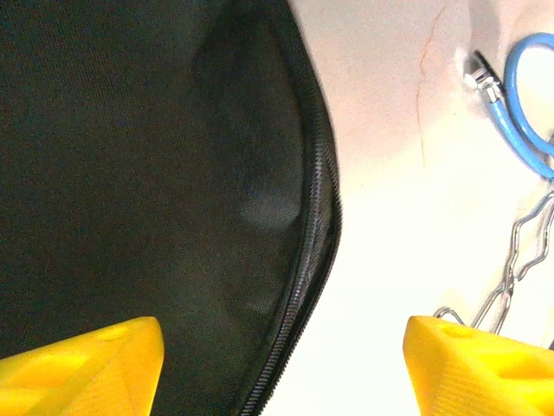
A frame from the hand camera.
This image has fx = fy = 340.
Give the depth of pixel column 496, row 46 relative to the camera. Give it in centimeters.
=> Somewhere near 30.4 centimeters.
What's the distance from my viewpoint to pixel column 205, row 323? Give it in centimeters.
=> 17.8 centimeters.
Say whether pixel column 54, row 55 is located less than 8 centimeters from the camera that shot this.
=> no
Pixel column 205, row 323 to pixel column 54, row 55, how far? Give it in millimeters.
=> Roughly 149 millimeters.
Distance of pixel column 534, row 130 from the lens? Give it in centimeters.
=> It's about 32.4 centimeters away.
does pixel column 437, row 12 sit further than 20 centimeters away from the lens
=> yes
